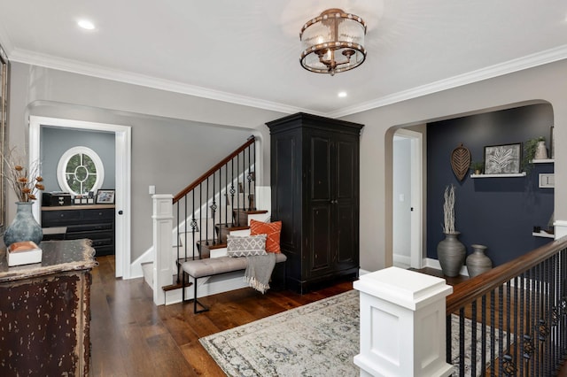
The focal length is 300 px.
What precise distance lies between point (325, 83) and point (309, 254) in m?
2.04

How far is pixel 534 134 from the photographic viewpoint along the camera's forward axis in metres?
3.82

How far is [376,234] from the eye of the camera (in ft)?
13.5

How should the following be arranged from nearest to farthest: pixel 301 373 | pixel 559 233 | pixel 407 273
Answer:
pixel 407 273, pixel 301 373, pixel 559 233

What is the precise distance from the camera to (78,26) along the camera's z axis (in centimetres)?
219

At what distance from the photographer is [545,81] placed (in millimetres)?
2695

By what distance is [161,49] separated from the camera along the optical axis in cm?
254

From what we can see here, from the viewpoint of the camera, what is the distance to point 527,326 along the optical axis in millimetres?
1512

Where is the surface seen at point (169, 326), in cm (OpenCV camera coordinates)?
(-106, 129, 283)

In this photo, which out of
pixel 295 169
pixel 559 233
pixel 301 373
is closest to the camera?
pixel 301 373

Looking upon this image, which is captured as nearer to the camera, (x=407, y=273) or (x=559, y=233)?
(x=407, y=273)

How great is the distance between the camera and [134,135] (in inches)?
171

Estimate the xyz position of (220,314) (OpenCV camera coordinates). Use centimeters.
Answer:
(-65, 129, 310)

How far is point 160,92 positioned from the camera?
3295mm

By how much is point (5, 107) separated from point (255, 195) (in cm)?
270

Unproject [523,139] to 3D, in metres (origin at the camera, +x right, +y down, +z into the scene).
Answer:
(3.09, -0.63, 3.91)

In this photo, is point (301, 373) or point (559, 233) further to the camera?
point (559, 233)

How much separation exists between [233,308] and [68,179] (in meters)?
4.73

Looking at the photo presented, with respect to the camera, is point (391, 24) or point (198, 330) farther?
point (198, 330)

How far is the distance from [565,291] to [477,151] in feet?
8.56

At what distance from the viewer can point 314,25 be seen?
201cm

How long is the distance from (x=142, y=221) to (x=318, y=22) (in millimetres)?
3679

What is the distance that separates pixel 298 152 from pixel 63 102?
95.8 inches
